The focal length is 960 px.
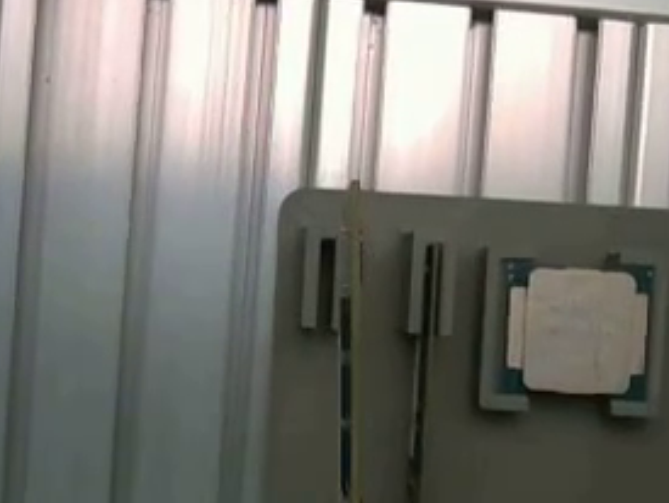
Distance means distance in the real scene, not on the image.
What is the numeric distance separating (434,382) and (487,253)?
5.0 centimetres

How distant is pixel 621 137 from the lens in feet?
1.19

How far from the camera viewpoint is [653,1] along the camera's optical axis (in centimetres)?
36.6

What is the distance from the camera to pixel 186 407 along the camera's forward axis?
0.35 meters

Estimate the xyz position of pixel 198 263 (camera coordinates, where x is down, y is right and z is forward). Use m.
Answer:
(0.005, -0.050, 0.351)

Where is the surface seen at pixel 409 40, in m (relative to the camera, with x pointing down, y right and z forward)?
(-0.078, 0.027, 0.360)

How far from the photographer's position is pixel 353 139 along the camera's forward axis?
0.36m

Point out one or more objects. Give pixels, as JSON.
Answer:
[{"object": "ram", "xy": [366, 424]}]

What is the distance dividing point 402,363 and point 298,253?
5.5 cm

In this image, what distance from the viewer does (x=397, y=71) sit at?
359 mm

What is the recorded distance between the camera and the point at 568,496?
34.7 centimetres

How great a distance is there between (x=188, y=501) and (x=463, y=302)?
12.4cm

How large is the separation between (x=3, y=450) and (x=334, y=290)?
136 millimetres

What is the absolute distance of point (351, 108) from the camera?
35.7cm

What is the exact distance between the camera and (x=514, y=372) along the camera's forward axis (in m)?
0.34

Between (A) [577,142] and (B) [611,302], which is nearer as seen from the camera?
(B) [611,302]
